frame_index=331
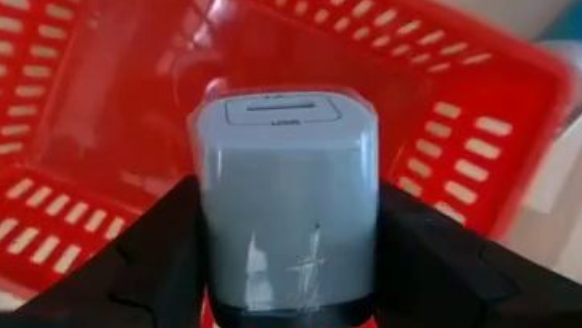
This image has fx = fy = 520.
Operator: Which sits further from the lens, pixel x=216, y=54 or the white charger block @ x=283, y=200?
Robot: pixel x=216, y=54
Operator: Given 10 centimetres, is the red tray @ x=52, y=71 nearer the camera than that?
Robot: no
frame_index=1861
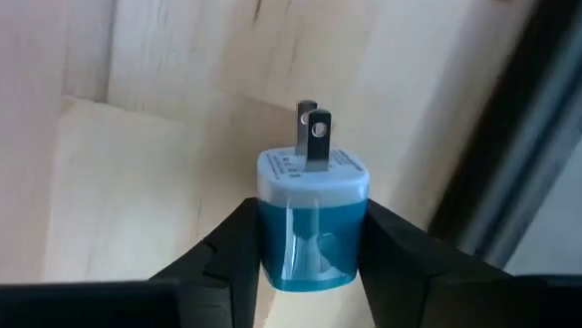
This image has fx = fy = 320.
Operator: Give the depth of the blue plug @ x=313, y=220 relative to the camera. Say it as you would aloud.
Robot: nine centimetres
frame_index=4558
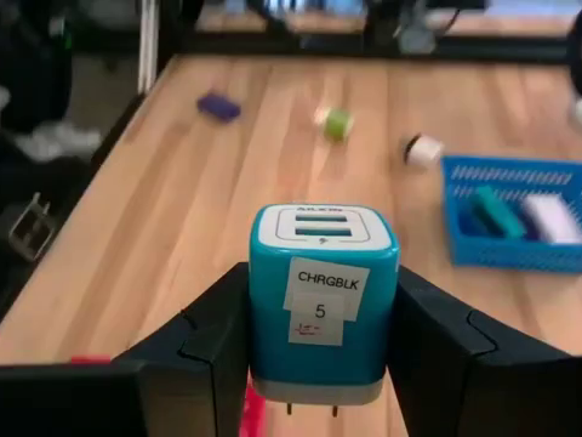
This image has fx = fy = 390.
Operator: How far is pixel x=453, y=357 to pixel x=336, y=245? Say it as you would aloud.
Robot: three centimetres
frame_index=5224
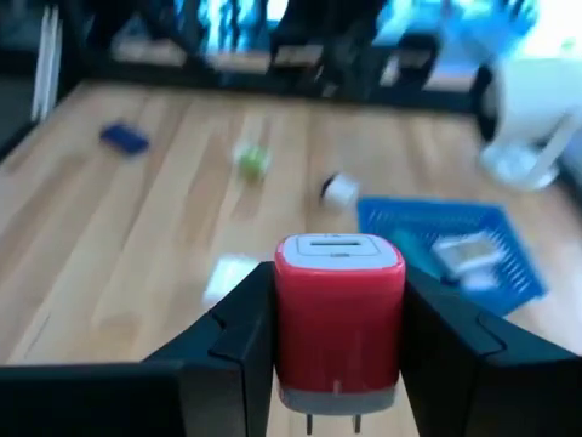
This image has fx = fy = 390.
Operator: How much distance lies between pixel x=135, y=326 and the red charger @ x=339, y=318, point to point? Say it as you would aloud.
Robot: thirty-one centimetres
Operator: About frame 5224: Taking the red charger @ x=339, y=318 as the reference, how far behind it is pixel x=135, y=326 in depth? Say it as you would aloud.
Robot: twenty-six centimetres
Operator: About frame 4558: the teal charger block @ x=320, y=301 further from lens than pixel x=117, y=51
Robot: no
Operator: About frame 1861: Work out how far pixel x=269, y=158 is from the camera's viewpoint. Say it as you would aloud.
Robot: ten centimetres
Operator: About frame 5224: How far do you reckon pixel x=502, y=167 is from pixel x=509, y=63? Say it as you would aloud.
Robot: fourteen centimetres
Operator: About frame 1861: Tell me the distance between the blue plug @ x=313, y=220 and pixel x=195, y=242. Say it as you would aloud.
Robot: six centimetres
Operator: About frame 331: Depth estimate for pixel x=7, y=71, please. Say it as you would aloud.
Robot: fifteen centimetres
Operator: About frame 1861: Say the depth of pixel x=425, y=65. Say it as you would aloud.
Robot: twelve centimetres
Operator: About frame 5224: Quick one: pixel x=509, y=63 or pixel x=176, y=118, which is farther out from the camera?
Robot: pixel x=176, y=118
